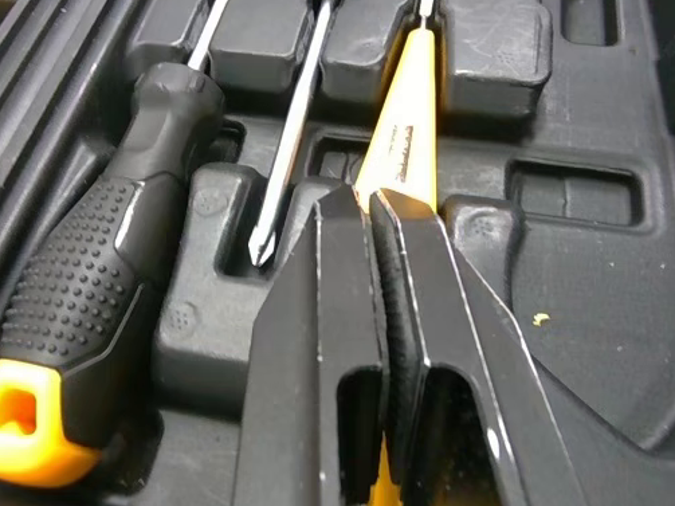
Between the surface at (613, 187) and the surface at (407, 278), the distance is 0.074 metres.
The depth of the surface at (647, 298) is 0.102 metres.
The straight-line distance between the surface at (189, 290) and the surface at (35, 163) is 0.044 metres.
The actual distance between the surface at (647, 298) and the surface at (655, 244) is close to 0.013 metres.
